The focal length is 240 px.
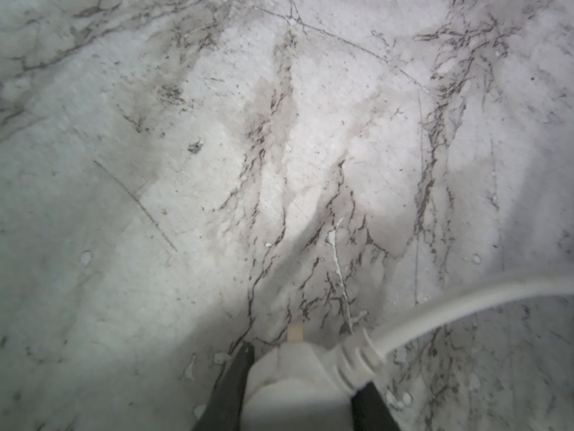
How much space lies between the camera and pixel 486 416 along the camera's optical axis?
0.104 meters

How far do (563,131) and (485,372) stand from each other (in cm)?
15.9

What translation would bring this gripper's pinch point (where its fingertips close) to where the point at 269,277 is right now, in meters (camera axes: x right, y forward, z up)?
(-0.009, 0.010, 0.027)

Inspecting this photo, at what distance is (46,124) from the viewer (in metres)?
0.105

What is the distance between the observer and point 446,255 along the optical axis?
121 millimetres

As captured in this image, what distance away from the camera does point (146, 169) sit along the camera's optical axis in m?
0.107

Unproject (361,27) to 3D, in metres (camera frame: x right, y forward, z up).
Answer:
(0.046, 0.150, 0.109)

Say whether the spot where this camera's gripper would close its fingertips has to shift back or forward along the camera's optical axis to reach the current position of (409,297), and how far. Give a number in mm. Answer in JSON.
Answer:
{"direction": "forward", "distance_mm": 18}

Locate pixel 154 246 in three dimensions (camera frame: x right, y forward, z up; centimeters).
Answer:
(-5.5, 10.0, -1.2)

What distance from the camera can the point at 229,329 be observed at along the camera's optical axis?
97mm

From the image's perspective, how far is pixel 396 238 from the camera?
119 mm

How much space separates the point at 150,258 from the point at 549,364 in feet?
0.631

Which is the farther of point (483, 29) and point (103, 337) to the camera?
point (483, 29)

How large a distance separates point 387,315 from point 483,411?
0.057 metres

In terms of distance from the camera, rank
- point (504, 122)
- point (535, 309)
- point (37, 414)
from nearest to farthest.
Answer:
point (37, 414) → point (535, 309) → point (504, 122)

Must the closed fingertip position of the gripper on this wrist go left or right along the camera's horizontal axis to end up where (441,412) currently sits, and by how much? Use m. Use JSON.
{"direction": "right", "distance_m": 0.065}

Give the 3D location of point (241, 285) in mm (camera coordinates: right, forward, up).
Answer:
(-19, 102, -28)

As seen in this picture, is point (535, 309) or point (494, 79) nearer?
point (535, 309)

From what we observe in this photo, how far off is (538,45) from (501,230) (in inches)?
5.83

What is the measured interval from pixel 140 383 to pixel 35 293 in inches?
1.96

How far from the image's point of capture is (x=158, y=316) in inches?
3.70

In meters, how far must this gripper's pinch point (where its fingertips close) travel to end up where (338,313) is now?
0.027

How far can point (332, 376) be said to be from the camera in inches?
2.67

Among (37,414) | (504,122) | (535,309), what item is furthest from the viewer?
(504,122)

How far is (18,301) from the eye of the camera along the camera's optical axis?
3.47 inches

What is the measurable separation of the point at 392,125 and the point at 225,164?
94mm

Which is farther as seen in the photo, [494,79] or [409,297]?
[494,79]
